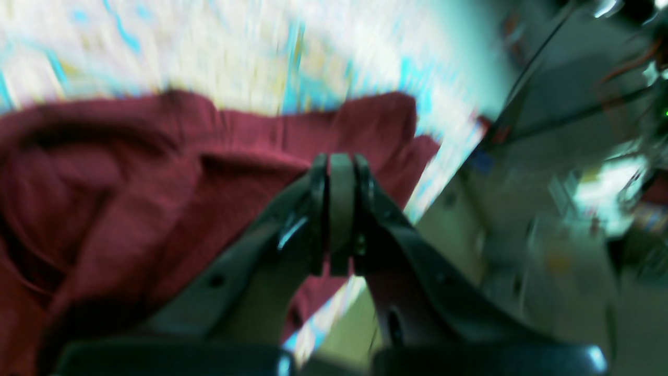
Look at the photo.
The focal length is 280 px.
Seen from the camera, the spot at pixel (10, 85) lies at a depth of 14.6 cm.
The range from the camera to the spot at pixel (212, 198) is 18.9 cm.
Measured from the camera, the spot at pixel (245, 249) is 7.3 cm away.
The camera sees the spot at pixel (347, 190) at a depth of 9.9 cm.
From the lens, the spot at pixel (282, 209) is about 8.8 cm away.
The distance from the camera to the spot at pixel (39, 360) is 12.7 cm.
The distance from the camera to the spot at pixel (69, 151) is 15.6 cm.
